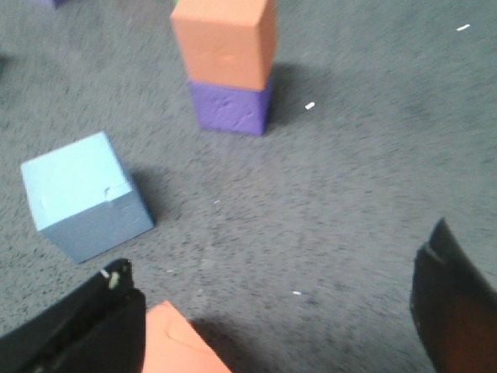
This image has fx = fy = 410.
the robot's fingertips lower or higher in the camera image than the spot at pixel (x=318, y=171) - Lower.
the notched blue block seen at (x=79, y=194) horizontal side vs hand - Left.
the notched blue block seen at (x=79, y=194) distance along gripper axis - 16 cm.
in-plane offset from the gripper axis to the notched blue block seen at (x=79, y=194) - Left: 13 cm, down: 4 cm.
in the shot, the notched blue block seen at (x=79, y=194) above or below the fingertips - Above.
